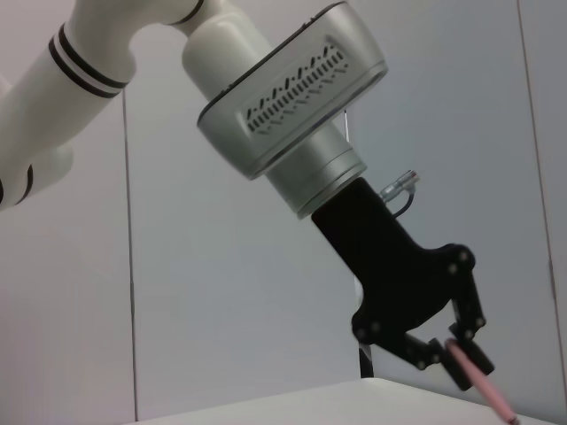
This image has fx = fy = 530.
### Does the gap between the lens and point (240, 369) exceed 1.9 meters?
No

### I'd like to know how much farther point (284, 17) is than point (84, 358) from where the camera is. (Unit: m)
0.229

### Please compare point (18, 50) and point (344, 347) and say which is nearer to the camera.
point (18, 50)

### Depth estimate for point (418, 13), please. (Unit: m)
0.905

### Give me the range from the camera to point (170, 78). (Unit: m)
0.904

